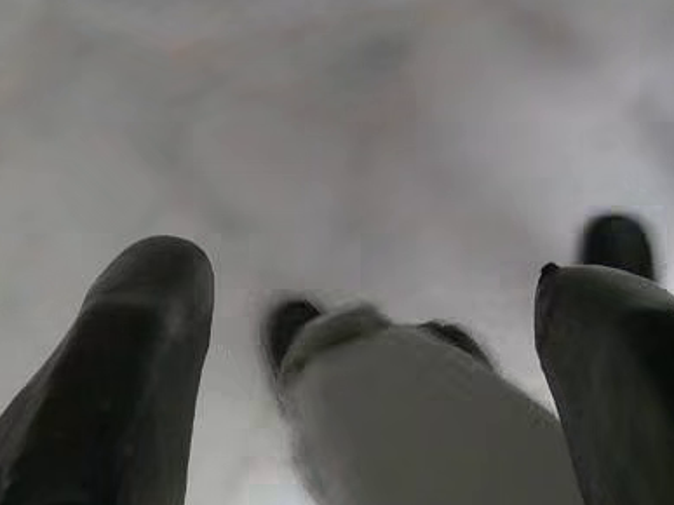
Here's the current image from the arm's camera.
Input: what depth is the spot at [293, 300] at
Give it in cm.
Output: 64.0
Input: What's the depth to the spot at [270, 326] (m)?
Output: 0.631
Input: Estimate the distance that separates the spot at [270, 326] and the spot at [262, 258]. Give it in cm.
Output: 6.0
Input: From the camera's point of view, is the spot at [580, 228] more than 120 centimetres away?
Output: No.
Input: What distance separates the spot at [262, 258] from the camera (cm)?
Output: 63.5
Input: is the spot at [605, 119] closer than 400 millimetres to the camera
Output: No.
